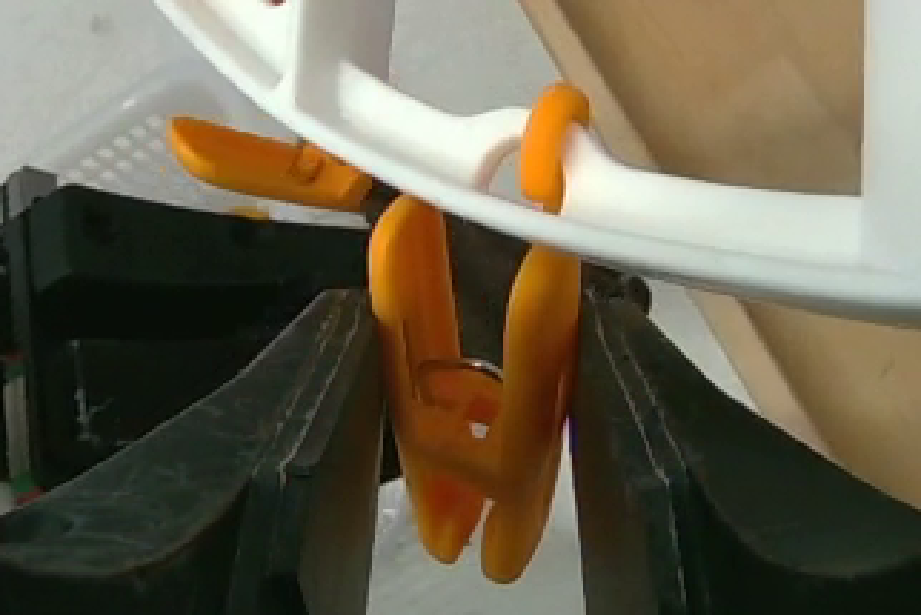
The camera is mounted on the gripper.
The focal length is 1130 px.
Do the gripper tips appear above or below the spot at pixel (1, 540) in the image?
above
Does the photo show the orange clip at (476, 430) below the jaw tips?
yes
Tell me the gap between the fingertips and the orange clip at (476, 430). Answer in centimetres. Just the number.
1.8
